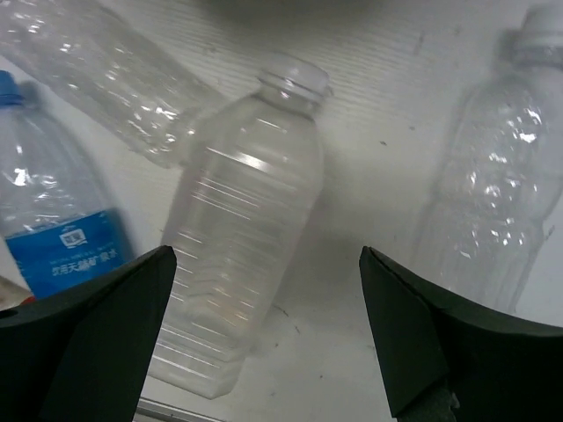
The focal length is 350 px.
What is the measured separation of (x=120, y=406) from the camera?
10.1 cm

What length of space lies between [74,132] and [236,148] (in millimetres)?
169

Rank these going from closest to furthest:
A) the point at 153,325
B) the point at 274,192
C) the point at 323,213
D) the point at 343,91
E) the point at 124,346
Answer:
the point at 124,346
the point at 153,325
the point at 274,192
the point at 343,91
the point at 323,213

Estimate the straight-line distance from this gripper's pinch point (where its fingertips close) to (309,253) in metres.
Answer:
0.136

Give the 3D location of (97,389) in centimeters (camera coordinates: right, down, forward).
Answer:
(-4.8, 4.5, 8.8)

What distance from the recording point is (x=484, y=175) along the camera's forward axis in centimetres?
24.7

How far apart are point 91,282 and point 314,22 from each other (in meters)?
0.214

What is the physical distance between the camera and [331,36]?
232 mm

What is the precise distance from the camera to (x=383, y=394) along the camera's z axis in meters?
0.313

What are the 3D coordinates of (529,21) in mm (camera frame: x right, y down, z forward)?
(150, -118, 207)

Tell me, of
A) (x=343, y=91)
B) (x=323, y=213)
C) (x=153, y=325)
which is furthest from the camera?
(x=323, y=213)

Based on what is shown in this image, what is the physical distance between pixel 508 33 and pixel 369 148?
11.1 centimetres

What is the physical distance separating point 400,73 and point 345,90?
0.127ft

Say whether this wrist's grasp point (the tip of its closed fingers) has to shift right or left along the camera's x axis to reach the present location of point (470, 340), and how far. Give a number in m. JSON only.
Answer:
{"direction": "right", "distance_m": 0.042}

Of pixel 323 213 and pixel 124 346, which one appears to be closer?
pixel 124 346

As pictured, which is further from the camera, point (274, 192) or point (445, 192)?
point (445, 192)

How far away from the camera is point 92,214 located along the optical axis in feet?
0.857

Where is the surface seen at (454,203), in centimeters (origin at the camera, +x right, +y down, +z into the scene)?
(12.9, -1.0, 25.5)

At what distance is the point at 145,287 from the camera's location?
118 millimetres

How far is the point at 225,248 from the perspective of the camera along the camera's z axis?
0.204 m

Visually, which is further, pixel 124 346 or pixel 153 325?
pixel 153 325

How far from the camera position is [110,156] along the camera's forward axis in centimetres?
27.7

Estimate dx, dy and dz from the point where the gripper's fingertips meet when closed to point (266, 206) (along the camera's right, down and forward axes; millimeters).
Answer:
(-3, -22, 46)

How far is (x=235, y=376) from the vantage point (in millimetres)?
239

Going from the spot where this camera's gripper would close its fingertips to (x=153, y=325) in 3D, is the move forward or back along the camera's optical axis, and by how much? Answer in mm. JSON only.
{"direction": "back", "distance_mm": 23}

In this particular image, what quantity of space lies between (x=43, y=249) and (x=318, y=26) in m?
0.252

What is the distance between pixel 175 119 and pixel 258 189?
11.3cm
